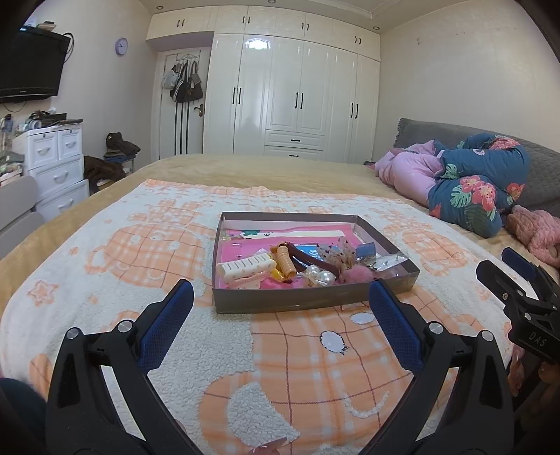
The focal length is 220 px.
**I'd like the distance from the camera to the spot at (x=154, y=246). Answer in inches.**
13.1 in

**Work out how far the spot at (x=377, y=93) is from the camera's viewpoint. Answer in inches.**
98.7 in

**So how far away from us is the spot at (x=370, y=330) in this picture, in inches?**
8.6 in

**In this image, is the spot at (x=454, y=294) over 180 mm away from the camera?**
yes

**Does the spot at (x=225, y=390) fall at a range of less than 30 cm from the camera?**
yes

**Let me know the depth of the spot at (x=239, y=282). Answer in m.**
0.263 m

